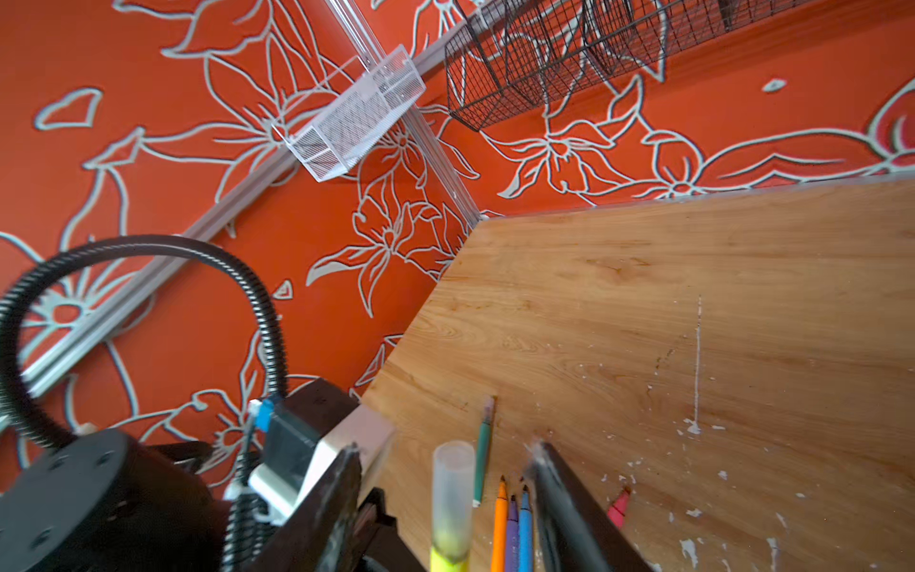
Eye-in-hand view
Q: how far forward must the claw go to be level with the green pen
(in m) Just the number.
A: 0.31
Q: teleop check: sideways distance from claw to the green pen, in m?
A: right 0.07
